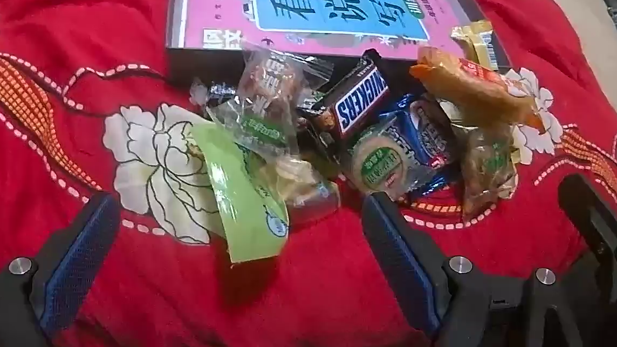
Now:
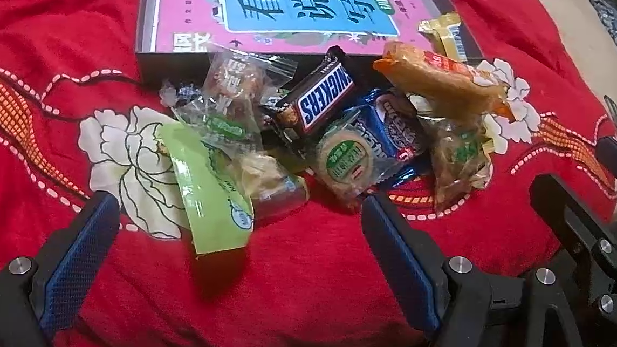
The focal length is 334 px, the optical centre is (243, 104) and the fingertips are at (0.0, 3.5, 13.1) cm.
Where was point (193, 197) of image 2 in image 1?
[228, 202]
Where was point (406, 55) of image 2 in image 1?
[442, 61]
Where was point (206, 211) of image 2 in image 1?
[241, 216]
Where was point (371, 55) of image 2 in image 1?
[407, 60]
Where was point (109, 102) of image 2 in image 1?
[135, 99]
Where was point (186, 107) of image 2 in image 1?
[220, 107]
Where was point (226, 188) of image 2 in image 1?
[260, 192]
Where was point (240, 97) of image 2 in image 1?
[279, 98]
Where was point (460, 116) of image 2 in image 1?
[491, 125]
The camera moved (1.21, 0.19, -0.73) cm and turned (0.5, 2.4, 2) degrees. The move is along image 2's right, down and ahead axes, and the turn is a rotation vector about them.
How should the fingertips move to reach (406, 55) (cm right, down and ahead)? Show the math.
Same point in image 1: (442, 61)
Lens distortion: too large to triangulate
Depth by eye ~ 19.3 cm
Right of the camera ~ 10.4 cm
Down from the camera ~ -3.1 cm
From the fingertips = (right, down, depth) - fingertips = (10.4, -3.1, 19.3) - (0.0, 3.5, 13.1) = (10.4, -6.6, 6.2) cm
Between the fingers? no
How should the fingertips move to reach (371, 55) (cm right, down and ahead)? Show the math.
Same point in image 1: (407, 60)
Lens distortion: too large to triangulate
Depth by eye ~ 23.0 cm
Right of the camera ~ 9.3 cm
Down from the camera ~ -3.6 cm
From the fingertips = (right, down, depth) - fingertips = (9.3, -3.6, 23.0) - (0.0, 3.5, 13.1) = (9.3, -7.1, 9.9) cm
Between the fingers? no
